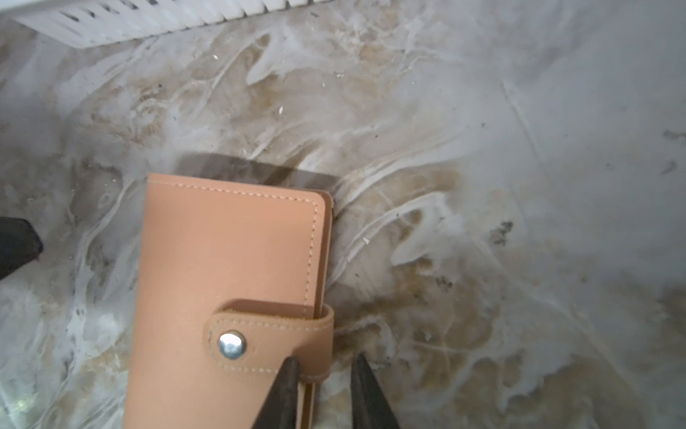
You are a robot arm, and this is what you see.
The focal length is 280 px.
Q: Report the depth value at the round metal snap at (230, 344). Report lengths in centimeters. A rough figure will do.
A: Roughly 9 cm.
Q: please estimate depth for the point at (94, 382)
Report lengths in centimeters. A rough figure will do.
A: About 13 cm from the camera.
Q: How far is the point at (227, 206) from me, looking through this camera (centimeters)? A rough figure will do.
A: Estimated at 10 cm.
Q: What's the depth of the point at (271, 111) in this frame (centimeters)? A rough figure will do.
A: About 12 cm.
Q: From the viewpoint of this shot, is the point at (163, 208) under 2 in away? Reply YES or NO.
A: NO
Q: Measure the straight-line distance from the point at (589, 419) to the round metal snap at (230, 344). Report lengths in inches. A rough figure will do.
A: Best guess: 5 in.
